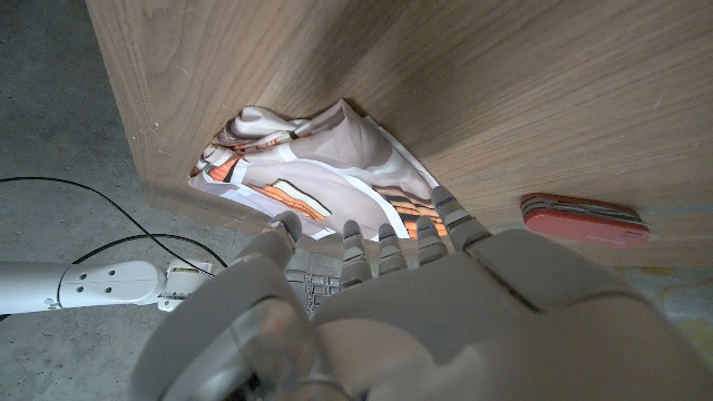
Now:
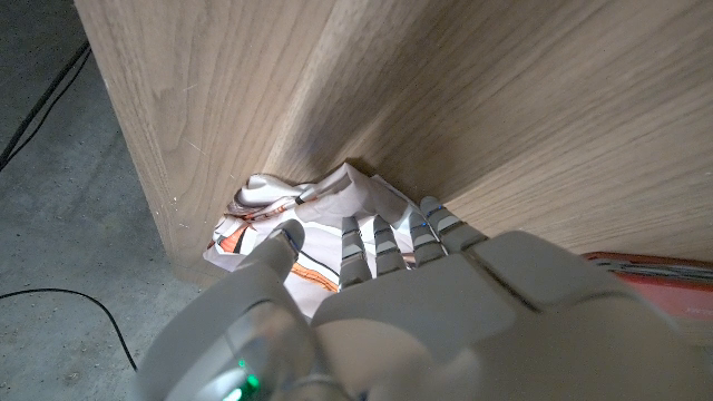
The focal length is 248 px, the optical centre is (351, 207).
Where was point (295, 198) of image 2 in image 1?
[290, 133]
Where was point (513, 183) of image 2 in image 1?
[482, 132]
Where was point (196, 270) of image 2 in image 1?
[173, 197]
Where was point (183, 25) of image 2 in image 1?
out of view
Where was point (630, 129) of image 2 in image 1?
[575, 96]
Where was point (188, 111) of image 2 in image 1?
[183, 35]
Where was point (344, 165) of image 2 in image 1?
[339, 103]
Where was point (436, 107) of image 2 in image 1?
[429, 60]
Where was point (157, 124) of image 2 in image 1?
[145, 44]
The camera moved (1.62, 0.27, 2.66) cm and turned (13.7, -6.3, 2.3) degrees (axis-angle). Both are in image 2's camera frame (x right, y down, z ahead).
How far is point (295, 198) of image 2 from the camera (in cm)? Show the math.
Same point in image 1: (290, 133)
Lens distortion: small
With the camera's turn undone = (290, 133) rotated by (-13.7, 6.3, -2.3) degrees = (319, 197)
Parallax in x = 319 - 295 = 24 px
Pixels from centre = 319 - 351 = -32 px
Depth = (focal length * move right - pixels from centre * move ahead) / parallax = (248 * 1.62 - (-32) * 2.66) / 24 = (401.76 - (-85.12)) / 24 = 486.88 / 24 = 20.3 cm
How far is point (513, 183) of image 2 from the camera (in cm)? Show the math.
Same point in image 1: (482, 132)
Lens distortion: small
With the camera's turn undone = (482, 132) rotated by (-13.7, 6.3, -2.3) degrees = (510, 185)
Parallax in x = 510 - 513 = -3 px, too small to triangulate
Depth by eye ~ 16.7 cm
